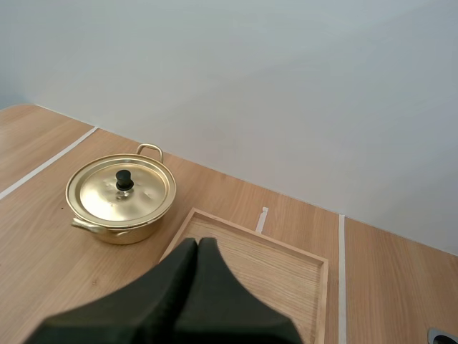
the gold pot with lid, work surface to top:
9.8 centimeters.
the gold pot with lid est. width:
15.9 centimeters.
